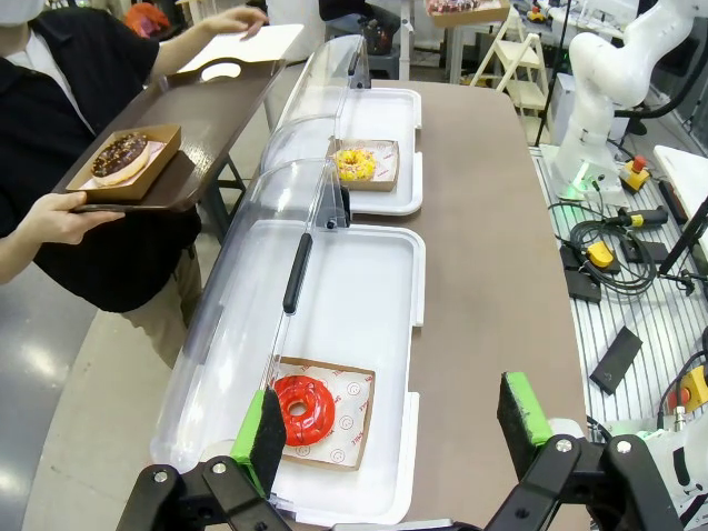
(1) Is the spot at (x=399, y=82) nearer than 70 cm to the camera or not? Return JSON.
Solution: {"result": false}
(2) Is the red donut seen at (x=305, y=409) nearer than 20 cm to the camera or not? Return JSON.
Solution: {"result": false}
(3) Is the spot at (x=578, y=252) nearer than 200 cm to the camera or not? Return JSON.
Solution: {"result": true}
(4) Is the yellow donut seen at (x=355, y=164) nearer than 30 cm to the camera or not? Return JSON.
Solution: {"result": false}
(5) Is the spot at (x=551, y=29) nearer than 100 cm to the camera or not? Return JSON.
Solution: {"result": false}
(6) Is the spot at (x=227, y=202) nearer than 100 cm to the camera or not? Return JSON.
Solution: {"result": false}
